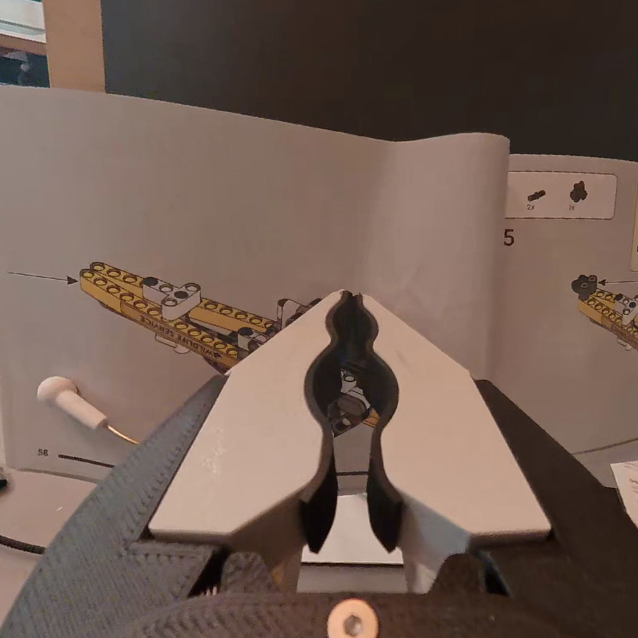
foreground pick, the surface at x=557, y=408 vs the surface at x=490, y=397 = the surface at x=490, y=397
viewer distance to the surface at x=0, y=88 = 0.13m
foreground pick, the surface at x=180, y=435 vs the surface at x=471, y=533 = the surface at x=471, y=533
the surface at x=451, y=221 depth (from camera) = 0.14m
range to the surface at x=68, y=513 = 0.28m
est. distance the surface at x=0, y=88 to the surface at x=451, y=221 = 0.14m
